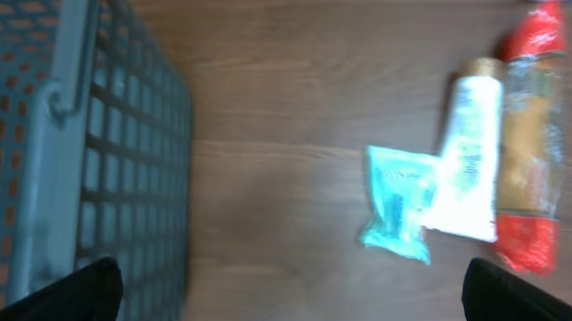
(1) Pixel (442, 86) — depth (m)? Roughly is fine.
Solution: Somewhere near 0.43 meters.
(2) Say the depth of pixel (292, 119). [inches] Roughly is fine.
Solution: It's 18 inches away.
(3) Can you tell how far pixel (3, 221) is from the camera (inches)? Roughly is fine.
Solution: I'd say 16 inches.
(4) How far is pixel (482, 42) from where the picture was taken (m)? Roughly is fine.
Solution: Close to 0.43 meters.
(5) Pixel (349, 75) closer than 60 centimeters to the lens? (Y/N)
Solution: Y.
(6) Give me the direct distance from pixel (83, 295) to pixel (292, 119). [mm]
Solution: It comes to 382 millimeters.
